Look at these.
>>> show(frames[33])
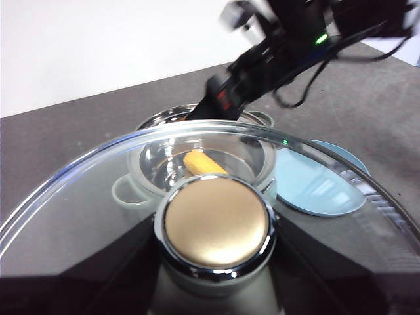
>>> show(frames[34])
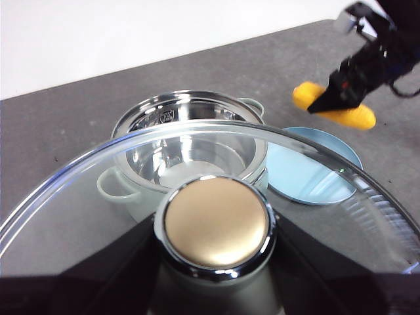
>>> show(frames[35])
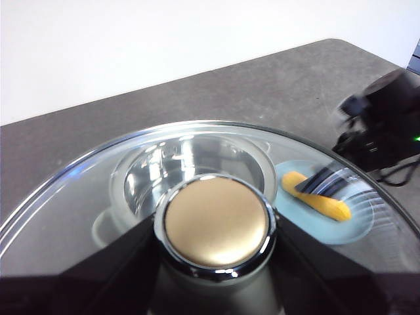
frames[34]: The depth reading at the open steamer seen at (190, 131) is 19.9 centimetres.
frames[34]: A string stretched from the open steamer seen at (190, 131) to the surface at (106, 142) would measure 5.4 centimetres.
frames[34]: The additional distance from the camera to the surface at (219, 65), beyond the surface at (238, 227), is 78.2 centimetres.
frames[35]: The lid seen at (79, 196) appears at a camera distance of 17.2 centimetres.
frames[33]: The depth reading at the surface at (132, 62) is 84.6 centimetres.
